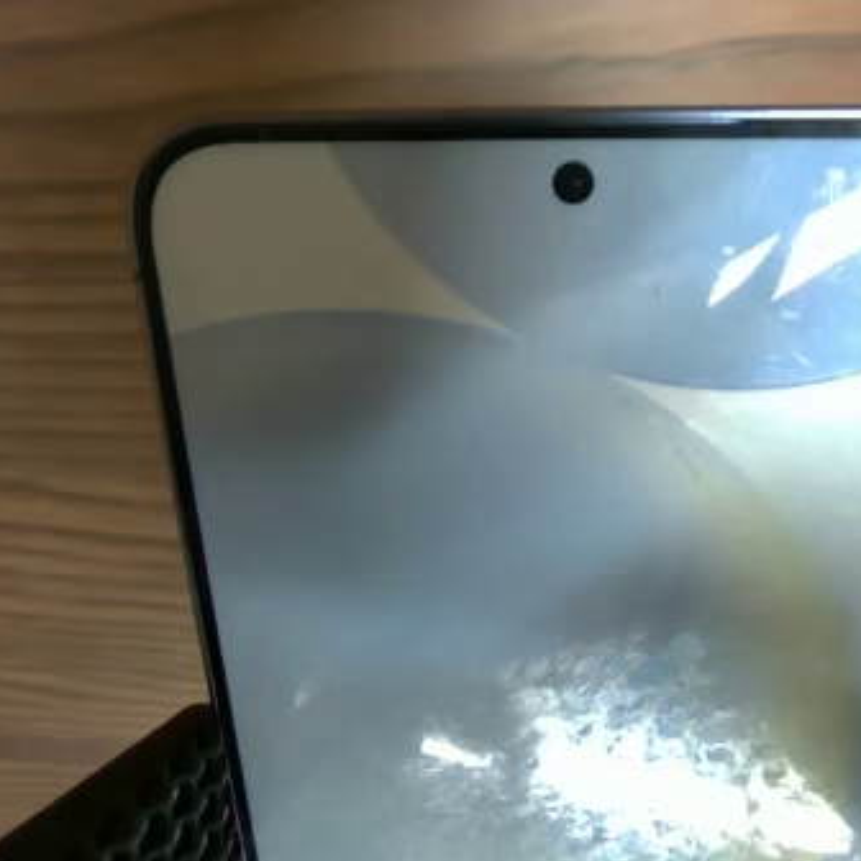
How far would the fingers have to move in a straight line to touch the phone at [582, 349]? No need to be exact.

5 centimeters

